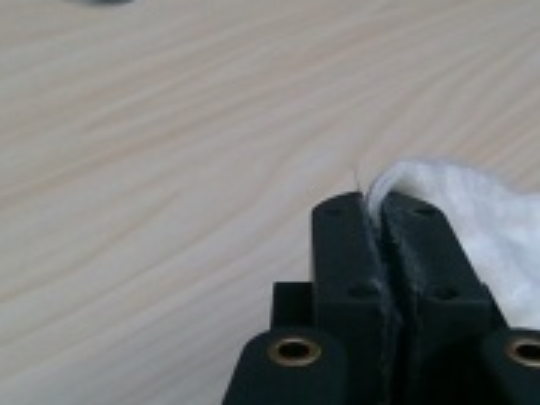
**Does point (214,211) sit beyond the 50 cm mark from the camera?
[A] Yes [B] No**
B

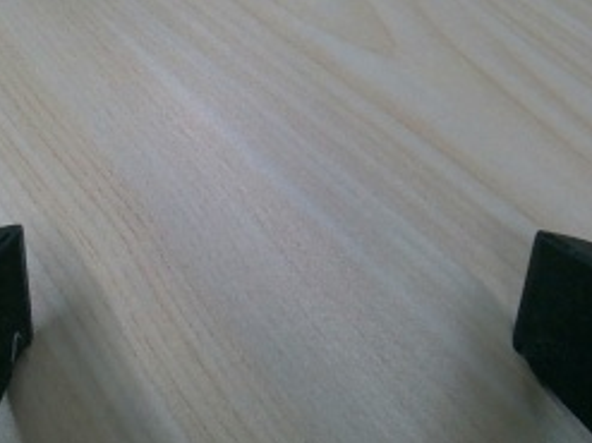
**Does point (355,355) sit beyond the 5.3 cm mark from the camera?
[A] No [B] Yes**
B

